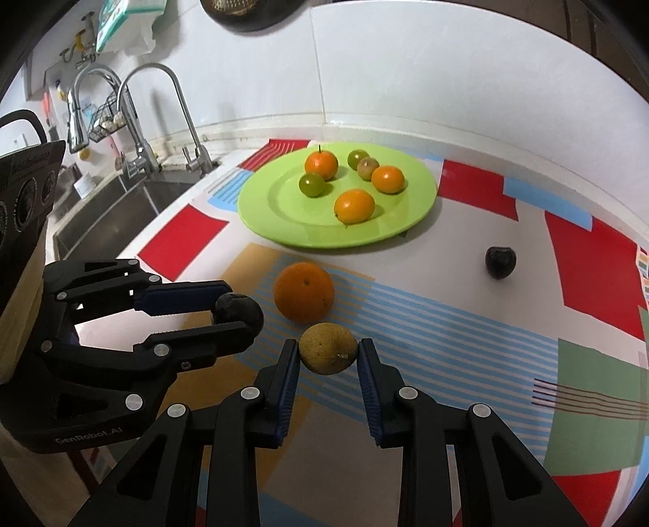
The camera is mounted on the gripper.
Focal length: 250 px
(1) From the camera, which is not to the left of the other, the tan fruit at (327, 346) or the dark fruit at (499, 258)?
Solution: The dark fruit.
(2) From the camera's view, does putting your hand on the left side of the tan fruit at (327, 346) and pushing move the tan fruit at (327, 346) toward the dark fruit at (499, 258)?
Solution: Yes.
(3) With fake shallow focus locked on the nearest part of the scene, which of the tan fruit at (327, 346) or the dark fruit at (499, 258) would look crisper?
Solution: The tan fruit.
(4) Is the claim 'the dark fruit at (499, 258) is nearer the camera than the tan fruit at (327, 346)' false?
Solution: Yes.
